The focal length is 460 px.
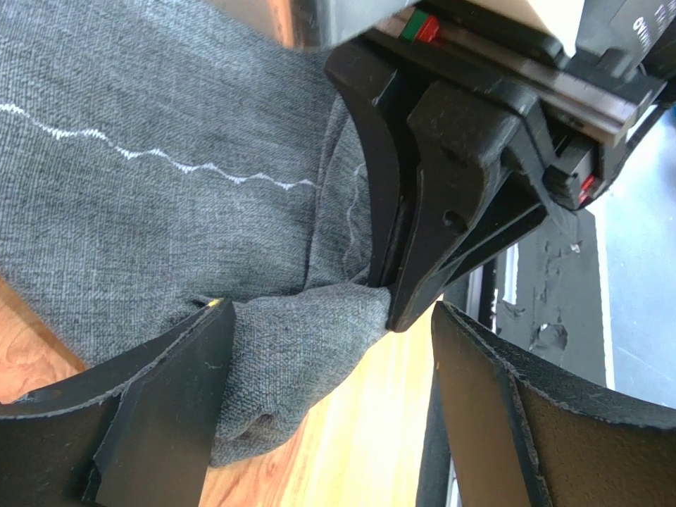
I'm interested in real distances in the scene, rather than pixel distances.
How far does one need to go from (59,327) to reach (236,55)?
14.2 centimetres

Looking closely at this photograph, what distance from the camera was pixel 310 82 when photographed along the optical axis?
0.23m

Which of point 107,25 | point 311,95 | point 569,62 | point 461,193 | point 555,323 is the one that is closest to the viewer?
point 569,62

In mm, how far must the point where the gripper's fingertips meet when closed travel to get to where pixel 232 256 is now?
55

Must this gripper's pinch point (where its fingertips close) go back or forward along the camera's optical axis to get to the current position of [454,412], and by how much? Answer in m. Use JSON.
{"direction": "back", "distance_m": 0.030}

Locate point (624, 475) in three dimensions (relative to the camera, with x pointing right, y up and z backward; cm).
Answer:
(3.3, -2.6, -5.2)

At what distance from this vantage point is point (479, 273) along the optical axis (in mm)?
288

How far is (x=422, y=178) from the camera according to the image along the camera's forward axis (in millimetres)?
131

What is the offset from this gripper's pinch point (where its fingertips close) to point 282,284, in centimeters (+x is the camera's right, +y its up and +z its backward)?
(-2.1, 0.7, -4.5)

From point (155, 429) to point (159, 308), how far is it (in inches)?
3.22

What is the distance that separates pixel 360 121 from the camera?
13.3cm

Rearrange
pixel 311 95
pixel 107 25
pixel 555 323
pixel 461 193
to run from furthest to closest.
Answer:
pixel 555 323 → pixel 311 95 → pixel 107 25 → pixel 461 193

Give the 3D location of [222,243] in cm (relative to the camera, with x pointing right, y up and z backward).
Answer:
(-4.6, 0.4, -18.2)

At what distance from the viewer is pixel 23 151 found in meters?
0.14

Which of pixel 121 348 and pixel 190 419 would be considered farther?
pixel 121 348

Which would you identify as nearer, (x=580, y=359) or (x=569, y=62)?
(x=569, y=62)

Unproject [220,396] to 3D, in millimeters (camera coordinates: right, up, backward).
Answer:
(-34, -42, -132)

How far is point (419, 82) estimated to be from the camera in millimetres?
115

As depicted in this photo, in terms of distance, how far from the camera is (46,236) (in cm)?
14.2

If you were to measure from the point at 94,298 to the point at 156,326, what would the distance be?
0.072ft

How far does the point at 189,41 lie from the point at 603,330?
326 mm

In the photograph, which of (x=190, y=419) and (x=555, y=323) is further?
(x=555, y=323)

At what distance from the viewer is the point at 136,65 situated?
183mm

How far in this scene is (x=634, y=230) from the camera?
1.393 feet

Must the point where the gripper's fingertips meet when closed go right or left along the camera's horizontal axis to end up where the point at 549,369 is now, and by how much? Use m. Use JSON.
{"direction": "right", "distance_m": 0.045}

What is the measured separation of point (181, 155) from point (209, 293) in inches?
2.25

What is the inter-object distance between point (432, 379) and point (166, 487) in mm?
163
